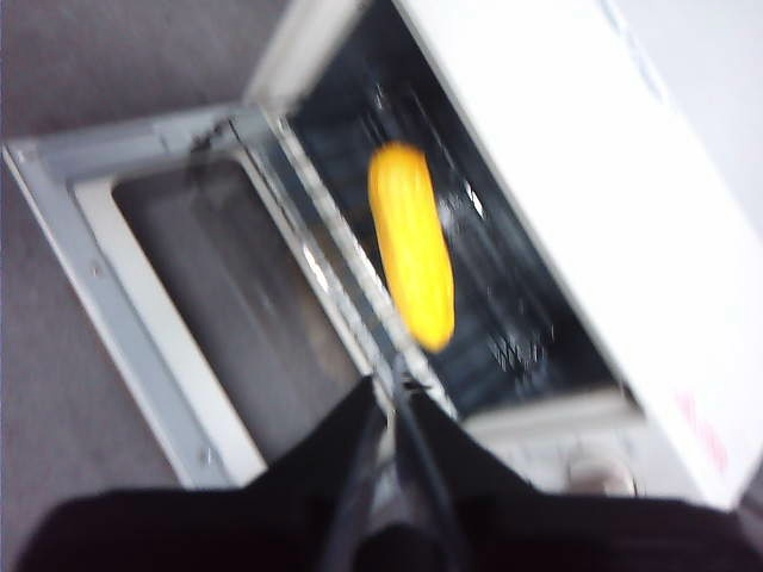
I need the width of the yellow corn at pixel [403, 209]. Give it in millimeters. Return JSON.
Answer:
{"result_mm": 41}
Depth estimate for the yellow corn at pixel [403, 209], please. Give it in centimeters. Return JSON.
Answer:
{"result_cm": 33.7}
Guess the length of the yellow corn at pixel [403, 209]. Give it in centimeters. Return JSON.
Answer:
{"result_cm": 13.9}
